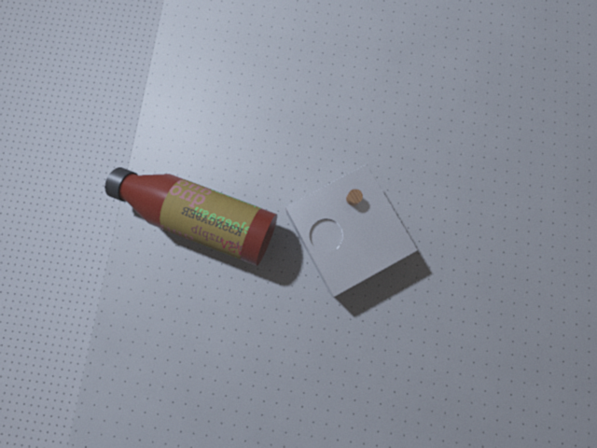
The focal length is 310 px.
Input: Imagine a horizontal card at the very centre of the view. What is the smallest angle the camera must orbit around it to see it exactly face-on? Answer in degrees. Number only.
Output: 8
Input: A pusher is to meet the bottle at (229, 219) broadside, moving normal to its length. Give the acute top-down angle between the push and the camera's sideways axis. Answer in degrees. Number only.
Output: 69
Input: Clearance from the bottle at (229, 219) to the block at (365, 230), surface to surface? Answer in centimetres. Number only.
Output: 0.9
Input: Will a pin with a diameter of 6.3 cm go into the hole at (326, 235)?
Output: No.
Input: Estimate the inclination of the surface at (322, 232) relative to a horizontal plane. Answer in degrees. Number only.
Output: 0
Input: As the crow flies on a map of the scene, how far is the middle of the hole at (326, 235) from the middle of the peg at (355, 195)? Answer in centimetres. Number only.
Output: 4.1
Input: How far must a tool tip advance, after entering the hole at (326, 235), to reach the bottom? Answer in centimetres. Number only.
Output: 0.4
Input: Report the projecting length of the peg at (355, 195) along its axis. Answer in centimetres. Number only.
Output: 1.2
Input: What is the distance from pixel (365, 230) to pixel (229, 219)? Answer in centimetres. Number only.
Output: 11.8
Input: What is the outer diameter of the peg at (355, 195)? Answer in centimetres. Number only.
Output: 1.3
